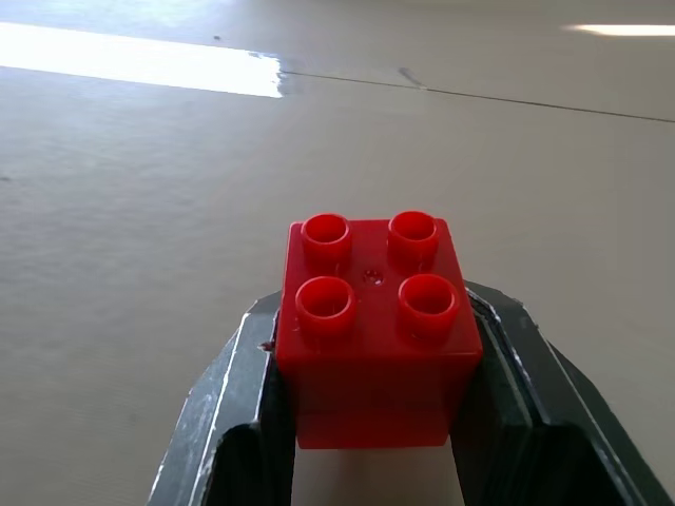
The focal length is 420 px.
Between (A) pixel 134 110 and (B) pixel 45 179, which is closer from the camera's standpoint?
(B) pixel 45 179

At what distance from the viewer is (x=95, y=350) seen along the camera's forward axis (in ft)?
0.327

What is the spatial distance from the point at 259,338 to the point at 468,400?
36 millimetres

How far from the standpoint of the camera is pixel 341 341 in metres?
0.065

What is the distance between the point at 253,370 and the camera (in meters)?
0.063

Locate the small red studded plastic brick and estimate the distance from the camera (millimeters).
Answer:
[374, 326], 67 millimeters

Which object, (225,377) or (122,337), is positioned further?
(122,337)

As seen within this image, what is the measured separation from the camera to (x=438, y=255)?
77 millimetres

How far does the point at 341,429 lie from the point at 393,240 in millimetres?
36

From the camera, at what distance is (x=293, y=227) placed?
84mm

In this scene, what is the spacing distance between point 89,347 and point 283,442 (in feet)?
0.199

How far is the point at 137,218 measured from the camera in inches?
5.16

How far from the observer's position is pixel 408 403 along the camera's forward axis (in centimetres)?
7.2

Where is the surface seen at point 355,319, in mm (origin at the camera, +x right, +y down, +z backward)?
(4, 11, -68)

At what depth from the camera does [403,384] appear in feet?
0.222

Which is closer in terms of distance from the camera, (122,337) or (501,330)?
(501,330)

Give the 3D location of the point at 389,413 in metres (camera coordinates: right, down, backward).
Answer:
(0.011, 0.028, -0.074)
